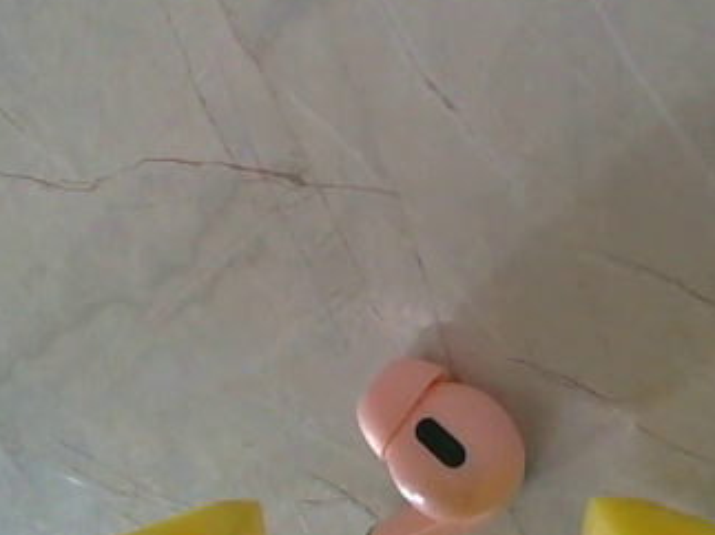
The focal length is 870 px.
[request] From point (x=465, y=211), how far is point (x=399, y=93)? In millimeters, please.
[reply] 15 millimeters.
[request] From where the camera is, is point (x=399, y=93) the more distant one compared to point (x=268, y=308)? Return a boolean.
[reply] False
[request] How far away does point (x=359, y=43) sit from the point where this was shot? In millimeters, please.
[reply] 99 millimeters.
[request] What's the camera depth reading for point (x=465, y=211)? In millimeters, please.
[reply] 100 millimeters.
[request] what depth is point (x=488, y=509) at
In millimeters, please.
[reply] 105 millimeters.
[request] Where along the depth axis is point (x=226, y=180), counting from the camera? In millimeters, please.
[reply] 116 millimeters.
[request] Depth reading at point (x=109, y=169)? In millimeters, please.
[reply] 127 millimeters.
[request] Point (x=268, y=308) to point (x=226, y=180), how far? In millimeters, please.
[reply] 18 millimeters.
